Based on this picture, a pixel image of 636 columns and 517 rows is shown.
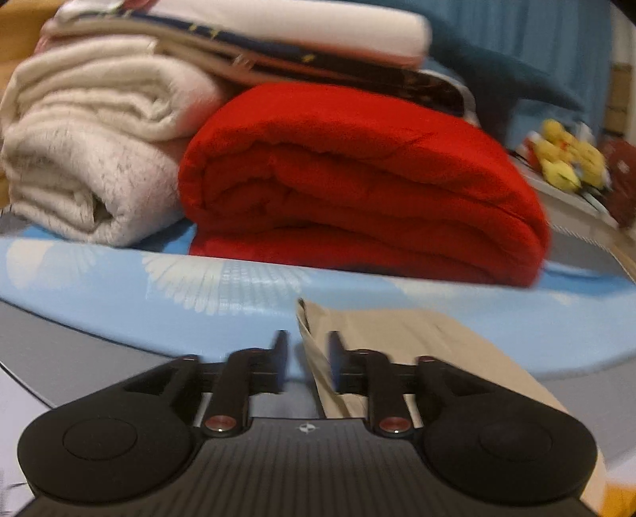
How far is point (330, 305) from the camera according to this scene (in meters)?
0.314

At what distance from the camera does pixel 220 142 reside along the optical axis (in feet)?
0.941

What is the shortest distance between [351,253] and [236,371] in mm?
298

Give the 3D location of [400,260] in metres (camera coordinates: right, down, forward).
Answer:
(0.116, -0.007, 0.368)

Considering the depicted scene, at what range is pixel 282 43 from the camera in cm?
32.1

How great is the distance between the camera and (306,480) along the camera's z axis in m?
0.044

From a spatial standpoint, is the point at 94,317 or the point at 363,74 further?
the point at 363,74

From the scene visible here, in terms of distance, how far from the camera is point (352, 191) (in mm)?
308

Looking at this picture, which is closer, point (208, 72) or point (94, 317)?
point (94, 317)

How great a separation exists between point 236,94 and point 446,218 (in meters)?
0.350

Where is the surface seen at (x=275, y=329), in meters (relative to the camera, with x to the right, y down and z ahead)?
(-0.035, 0.063, 0.289)

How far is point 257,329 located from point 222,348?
0.040 metres

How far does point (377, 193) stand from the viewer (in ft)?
1.004

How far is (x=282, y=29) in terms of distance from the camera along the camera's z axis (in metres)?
0.309

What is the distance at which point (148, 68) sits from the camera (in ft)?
0.993

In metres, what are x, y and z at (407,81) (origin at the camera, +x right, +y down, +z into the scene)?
(0.134, -0.254, 0.334)

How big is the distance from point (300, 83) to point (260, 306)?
0.292 meters

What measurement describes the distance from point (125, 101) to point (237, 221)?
0.855ft

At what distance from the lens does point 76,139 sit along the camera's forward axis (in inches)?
11.63

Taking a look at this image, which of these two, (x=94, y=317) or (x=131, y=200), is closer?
(x=94, y=317)

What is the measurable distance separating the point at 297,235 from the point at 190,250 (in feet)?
0.483
